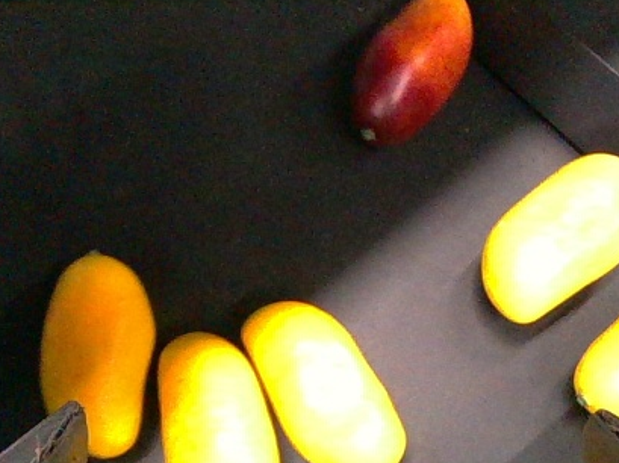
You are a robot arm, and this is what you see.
What's the grasp width for the red-orange fruit at (413, 59)?
[A] 6.5 cm
[B] 2.1 cm
[C] 3.6 cm
[D] 1.2 cm
Answer:
[A]
Where along the depth axis is the red-orange fruit at (413, 59), counting from the camera?
[A] 37.3 cm
[B] 82.9 cm
[C] 55.6 cm
Answer:
[A]
